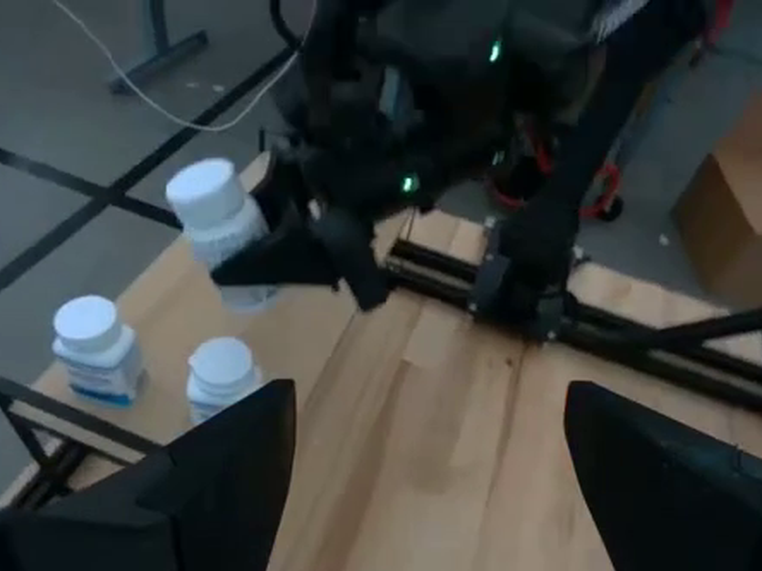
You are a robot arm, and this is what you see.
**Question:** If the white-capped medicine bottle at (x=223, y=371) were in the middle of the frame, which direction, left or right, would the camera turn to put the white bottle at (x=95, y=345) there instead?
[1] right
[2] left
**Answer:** 2

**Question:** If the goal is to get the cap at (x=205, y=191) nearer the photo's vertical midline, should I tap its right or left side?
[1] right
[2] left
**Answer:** 2

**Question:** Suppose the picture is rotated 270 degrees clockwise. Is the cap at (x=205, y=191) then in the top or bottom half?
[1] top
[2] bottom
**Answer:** 2

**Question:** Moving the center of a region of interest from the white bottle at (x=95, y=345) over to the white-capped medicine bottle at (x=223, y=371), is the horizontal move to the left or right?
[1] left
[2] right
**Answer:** 2

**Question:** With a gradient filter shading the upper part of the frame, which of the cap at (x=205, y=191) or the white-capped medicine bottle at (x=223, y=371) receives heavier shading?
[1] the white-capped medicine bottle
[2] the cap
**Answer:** 2

